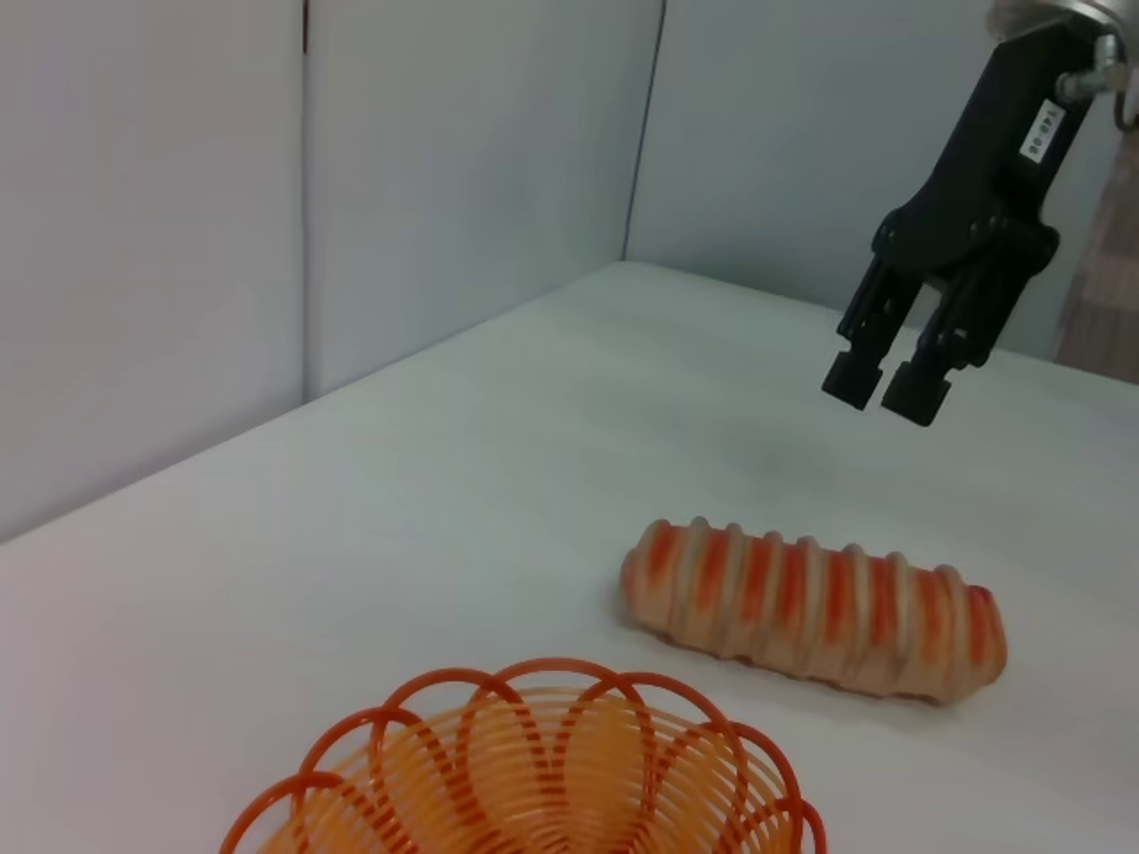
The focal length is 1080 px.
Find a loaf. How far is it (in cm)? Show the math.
Pixel: (814, 609)
Edge pixels: (622, 570), (1006, 650)
Size in the image = sqrt((1006 - 622)^2 + (650 - 570)^2) = 392 px
True size: about 14.3 cm
Depth = focal length * true size / size in the image = 1080 * 14.3 / 392 = 39.4 cm
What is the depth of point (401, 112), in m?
0.576
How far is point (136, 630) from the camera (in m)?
0.391
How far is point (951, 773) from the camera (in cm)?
37.4
